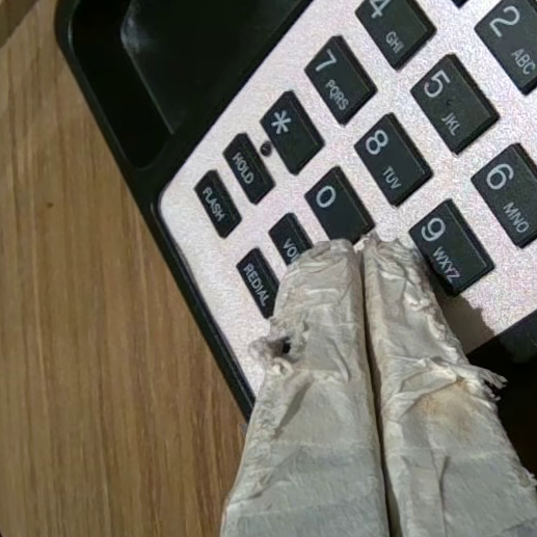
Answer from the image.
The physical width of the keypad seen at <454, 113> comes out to 0.010 metres.
